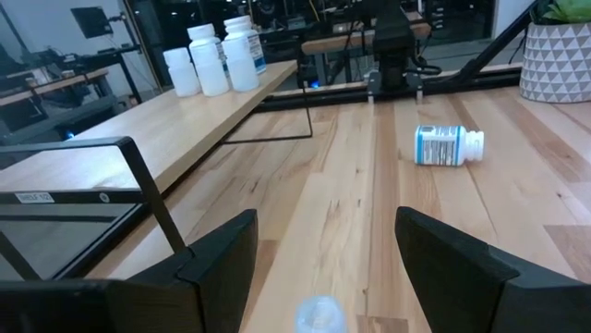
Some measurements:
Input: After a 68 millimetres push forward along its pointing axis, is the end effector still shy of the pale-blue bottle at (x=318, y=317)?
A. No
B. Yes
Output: A. No
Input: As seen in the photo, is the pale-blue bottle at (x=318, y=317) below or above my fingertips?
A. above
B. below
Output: B. below
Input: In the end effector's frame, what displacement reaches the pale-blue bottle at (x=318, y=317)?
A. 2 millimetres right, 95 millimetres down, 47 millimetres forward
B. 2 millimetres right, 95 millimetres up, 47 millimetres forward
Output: A. 2 millimetres right, 95 millimetres down, 47 millimetres forward
